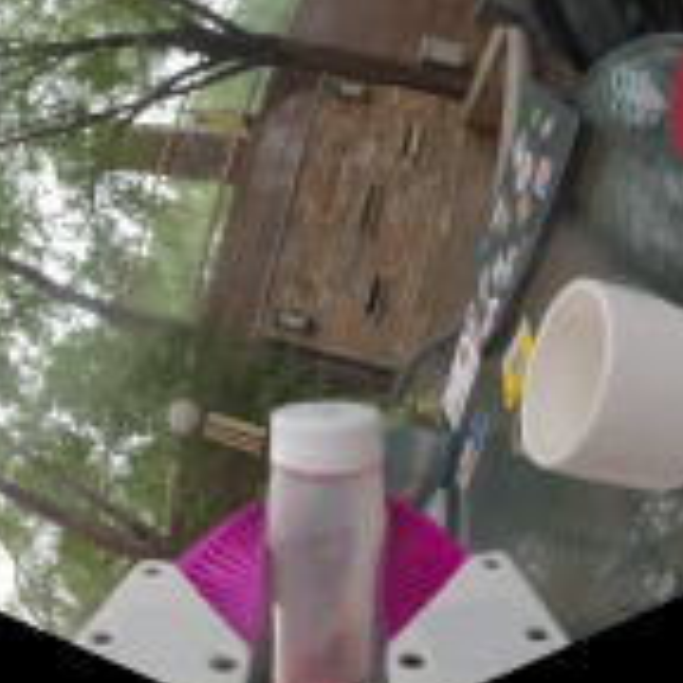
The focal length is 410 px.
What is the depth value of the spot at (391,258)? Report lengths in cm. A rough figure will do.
344
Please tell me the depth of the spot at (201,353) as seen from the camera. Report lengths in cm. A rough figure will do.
327
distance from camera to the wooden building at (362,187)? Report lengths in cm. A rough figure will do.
341
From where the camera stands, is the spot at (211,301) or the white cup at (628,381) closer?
white cup at (628,381)
